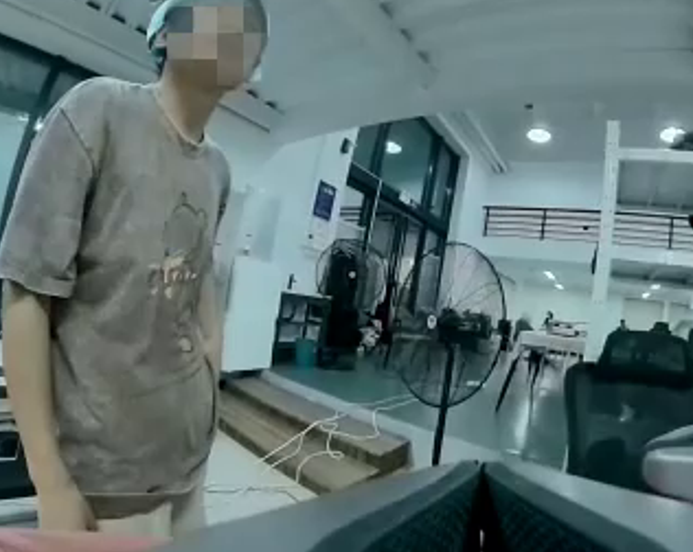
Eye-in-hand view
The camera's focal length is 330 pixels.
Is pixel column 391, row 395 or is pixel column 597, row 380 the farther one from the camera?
In this photo, of pixel column 391, row 395 and pixel column 597, row 380, the more distant one is pixel column 391, row 395.

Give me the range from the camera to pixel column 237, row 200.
The range from the camera to pixel column 237, row 200 is 3.20 m.

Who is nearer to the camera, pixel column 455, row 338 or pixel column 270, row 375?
Between pixel column 455, row 338 and pixel column 270, row 375, the one that comes first in depth is pixel column 455, row 338.

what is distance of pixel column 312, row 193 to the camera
The range from the camera to pixel column 312, row 193 is 4.34 m.

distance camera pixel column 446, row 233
Pixel column 446, row 233 lies at roughly 7.19 m from the camera.

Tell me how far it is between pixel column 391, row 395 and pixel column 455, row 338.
The distance separating pixel column 391, row 395 and pixel column 455, row 338 is roughly 1.69 m.

